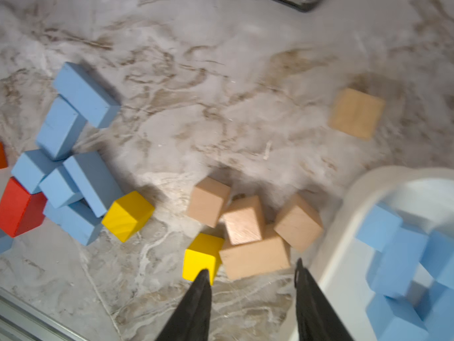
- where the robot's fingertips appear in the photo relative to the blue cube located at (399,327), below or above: above
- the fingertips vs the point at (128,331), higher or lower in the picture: higher
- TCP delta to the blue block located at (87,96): left: 0.164 meters, up: 0.038 meters and forward: 0.153 meters
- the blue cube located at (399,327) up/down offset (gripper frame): down: 0.112 meters
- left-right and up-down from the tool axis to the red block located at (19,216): left: 0.250 meters and down: 0.072 meters
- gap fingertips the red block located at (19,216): 0.286 meters
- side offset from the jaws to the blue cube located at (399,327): right: 0.118 meters
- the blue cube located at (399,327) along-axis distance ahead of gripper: 0.043 meters
